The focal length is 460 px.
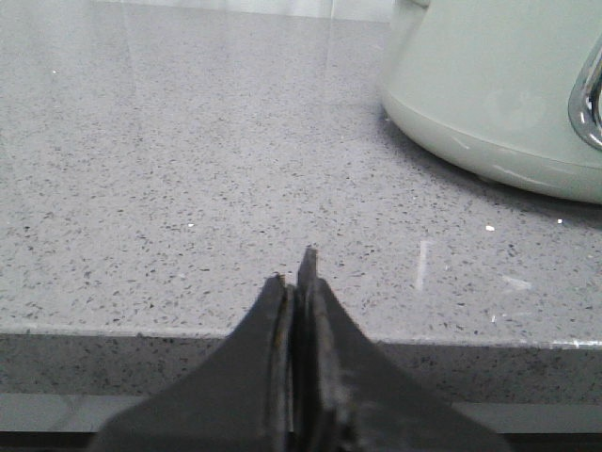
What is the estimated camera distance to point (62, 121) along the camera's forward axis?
13.10 inches

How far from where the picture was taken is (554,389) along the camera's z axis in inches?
7.56

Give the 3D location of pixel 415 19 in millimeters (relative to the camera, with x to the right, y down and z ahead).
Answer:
(68, -111, 279)

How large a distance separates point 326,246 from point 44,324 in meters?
0.124

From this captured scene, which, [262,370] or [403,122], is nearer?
[262,370]

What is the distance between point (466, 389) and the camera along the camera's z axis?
191 mm

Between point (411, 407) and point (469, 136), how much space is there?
224 mm

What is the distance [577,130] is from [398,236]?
0.102 meters

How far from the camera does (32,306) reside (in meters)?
0.183

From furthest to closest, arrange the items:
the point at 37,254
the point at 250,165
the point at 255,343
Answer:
the point at 250,165 > the point at 37,254 > the point at 255,343

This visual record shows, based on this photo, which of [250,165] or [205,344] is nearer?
[205,344]

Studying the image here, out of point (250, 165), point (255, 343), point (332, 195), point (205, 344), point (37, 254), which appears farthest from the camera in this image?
point (250, 165)

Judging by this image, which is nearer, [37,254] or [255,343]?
[255,343]

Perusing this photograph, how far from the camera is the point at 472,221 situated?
255 millimetres

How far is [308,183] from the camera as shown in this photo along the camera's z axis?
280mm

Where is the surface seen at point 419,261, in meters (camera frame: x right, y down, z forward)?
(0.056, 0.027, 0.222)

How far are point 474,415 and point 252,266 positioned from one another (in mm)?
115

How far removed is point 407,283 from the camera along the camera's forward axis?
208mm

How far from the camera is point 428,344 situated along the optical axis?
0.180 m

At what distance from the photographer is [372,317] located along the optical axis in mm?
189

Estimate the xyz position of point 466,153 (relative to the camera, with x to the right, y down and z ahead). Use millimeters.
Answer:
(96, -30, 271)

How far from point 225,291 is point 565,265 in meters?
0.165

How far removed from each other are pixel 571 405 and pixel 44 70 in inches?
18.33
